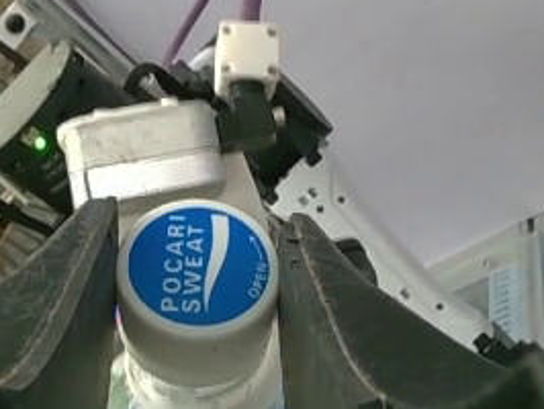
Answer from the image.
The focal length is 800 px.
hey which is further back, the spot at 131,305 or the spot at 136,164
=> spot at 136,164
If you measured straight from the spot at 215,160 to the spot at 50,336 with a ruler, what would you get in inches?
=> 5
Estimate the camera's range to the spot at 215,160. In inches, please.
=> 8
